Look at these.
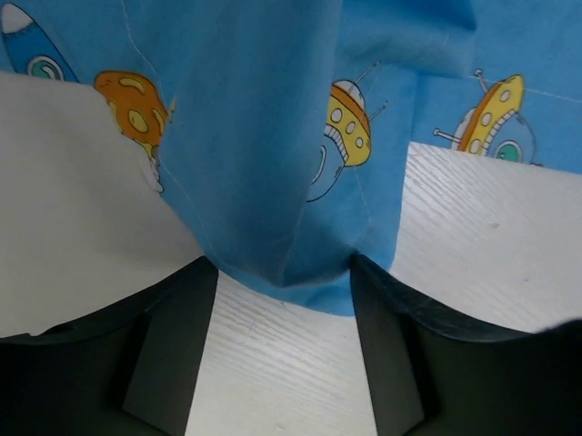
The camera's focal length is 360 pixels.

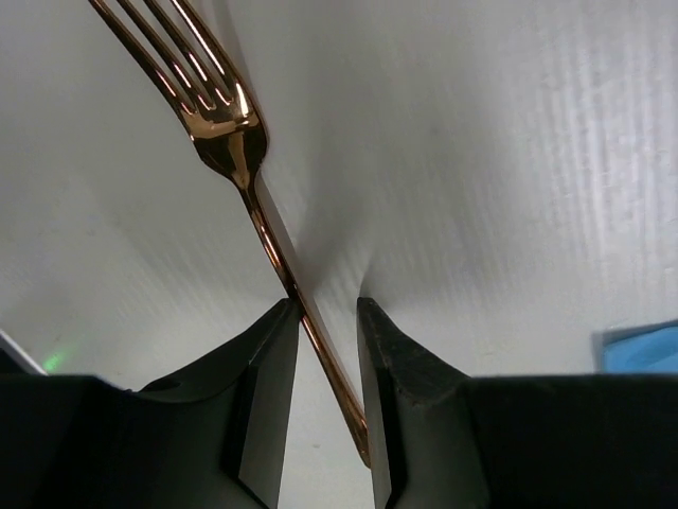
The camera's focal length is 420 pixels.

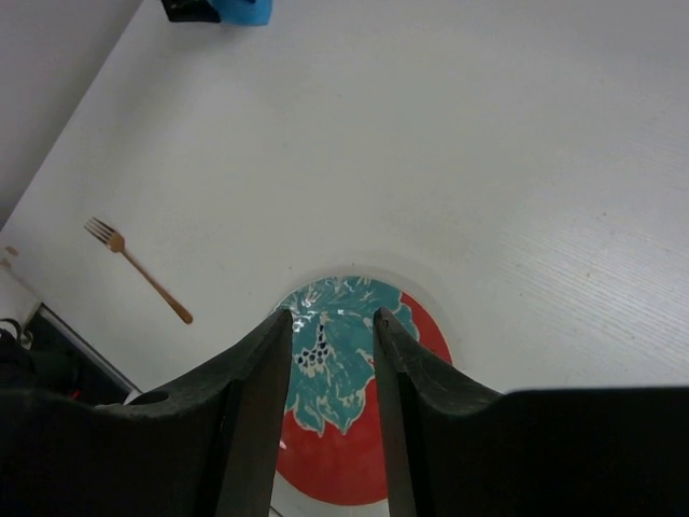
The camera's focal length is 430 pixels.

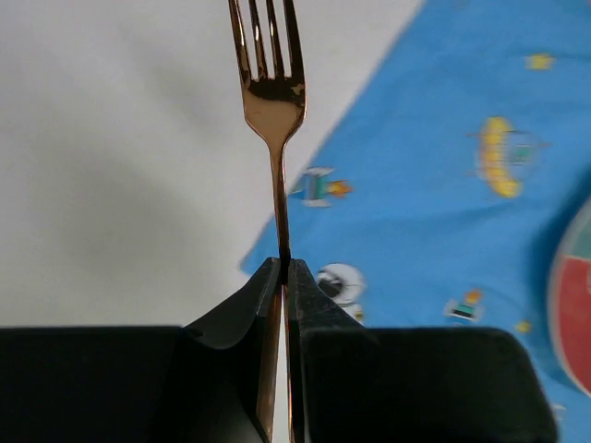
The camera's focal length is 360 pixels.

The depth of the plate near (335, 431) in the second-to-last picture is 41.1 cm.
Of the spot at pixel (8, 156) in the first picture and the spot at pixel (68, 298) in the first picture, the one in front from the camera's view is the spot at pixel (8, 156) in the first picture.
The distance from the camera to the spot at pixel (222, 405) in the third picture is 7.3 cm.
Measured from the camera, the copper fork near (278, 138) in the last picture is 13.1 cm away.
